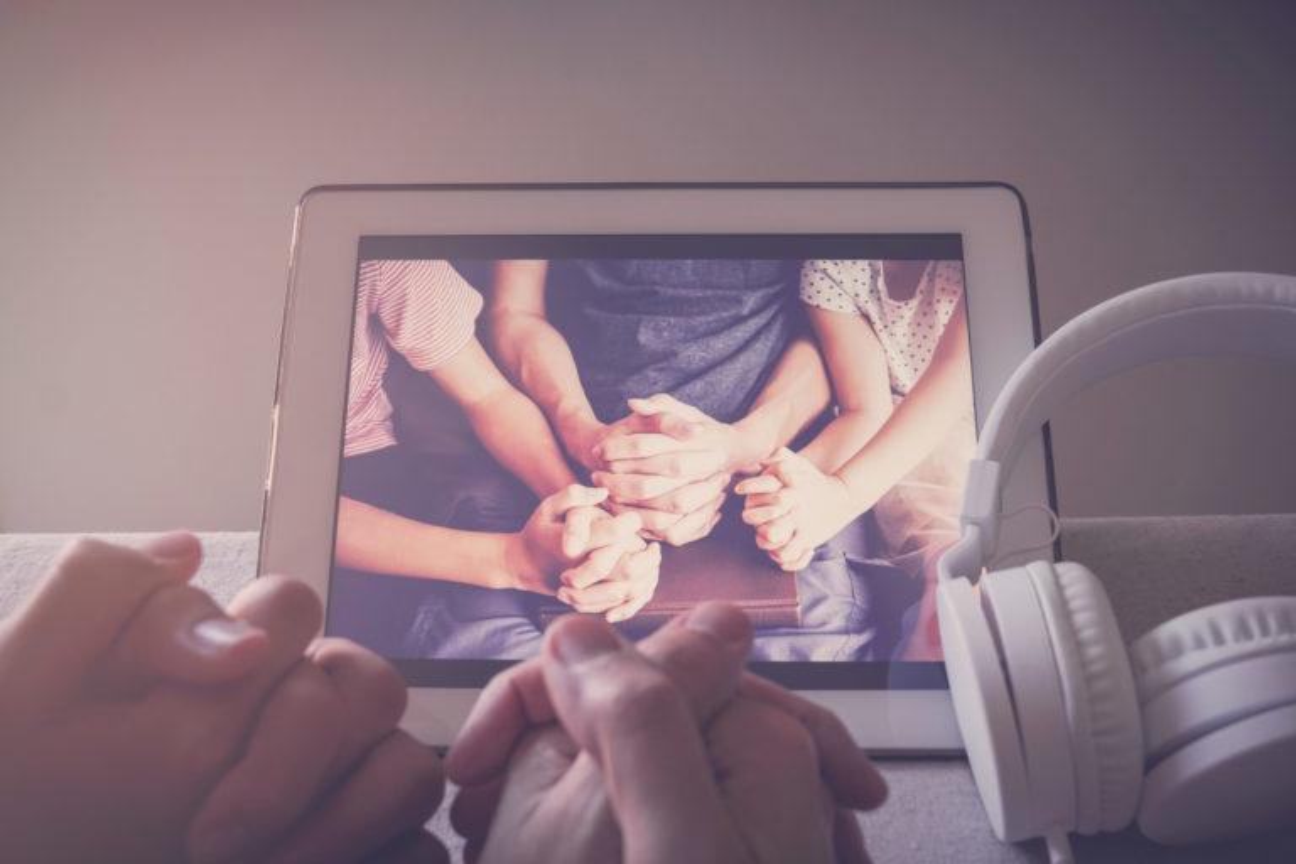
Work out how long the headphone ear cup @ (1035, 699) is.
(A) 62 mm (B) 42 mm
A
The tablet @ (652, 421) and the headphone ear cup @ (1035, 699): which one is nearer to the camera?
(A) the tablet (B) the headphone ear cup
B
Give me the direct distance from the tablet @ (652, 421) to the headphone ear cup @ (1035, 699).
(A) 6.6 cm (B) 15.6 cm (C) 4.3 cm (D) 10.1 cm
B
